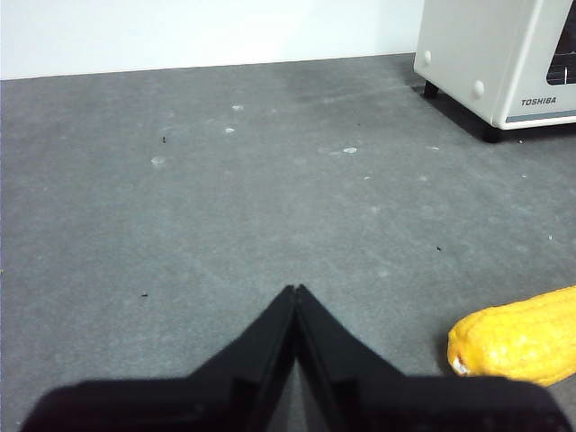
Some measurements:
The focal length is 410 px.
Prompt: Are my fingertips within 3 inches of the yellow corn cob? Write 1 for yes and 0 for no.
Response: 0

